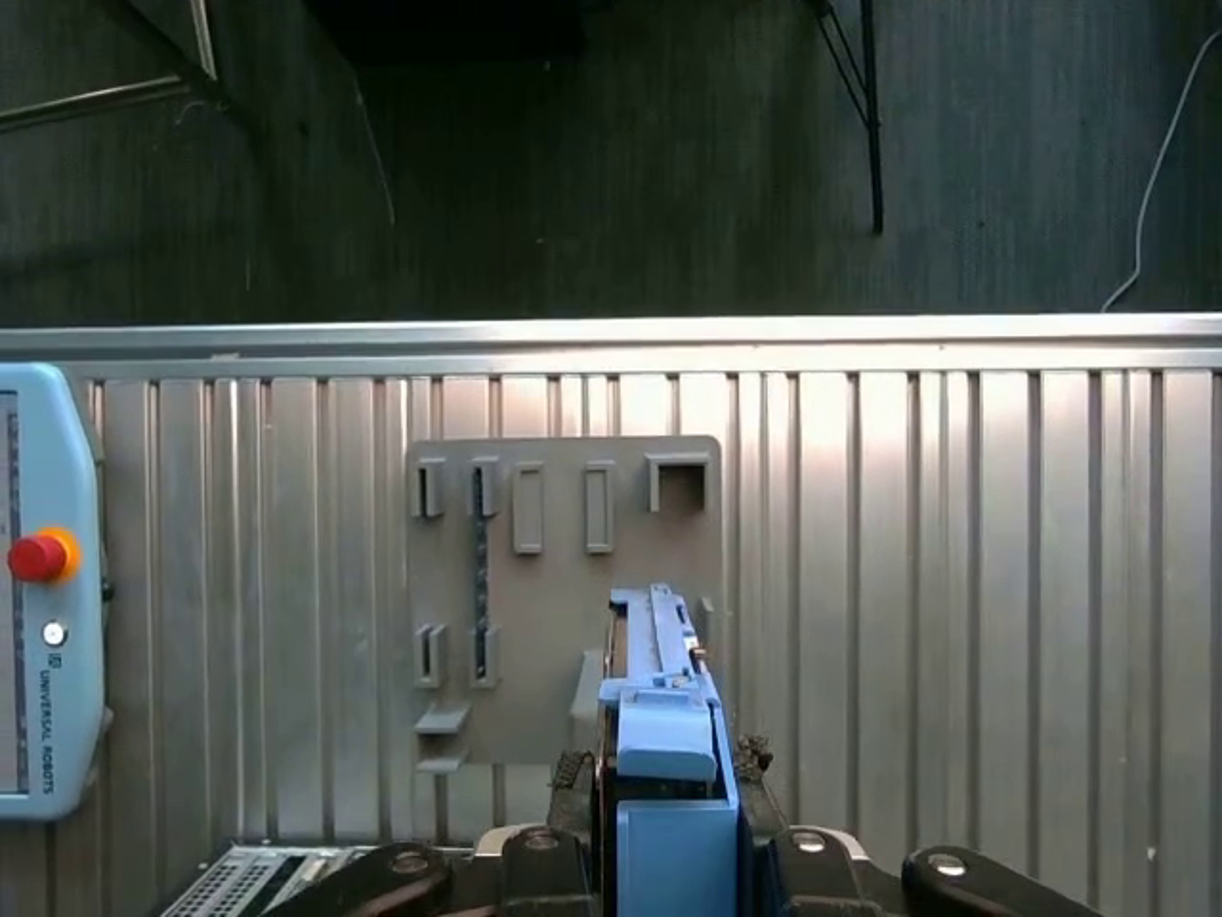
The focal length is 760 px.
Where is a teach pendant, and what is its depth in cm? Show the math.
Location: (41, 593)
Opposite edges: (53, 367), (53, 818)
Size in pixels = 818 − 367 = 451 px
True size ≈ 28.6 cm
Distance from the camera = focal length × true size ÷ size in pixels = 760 × 28.6 ÷ 451 = 48.2 cm
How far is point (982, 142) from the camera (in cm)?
124.4
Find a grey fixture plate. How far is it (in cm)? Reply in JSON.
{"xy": [564, 574], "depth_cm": 49.4}
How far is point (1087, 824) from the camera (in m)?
0.497
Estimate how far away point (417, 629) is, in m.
0.499
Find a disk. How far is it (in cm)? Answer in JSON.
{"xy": [657, 763], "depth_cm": 13.2}
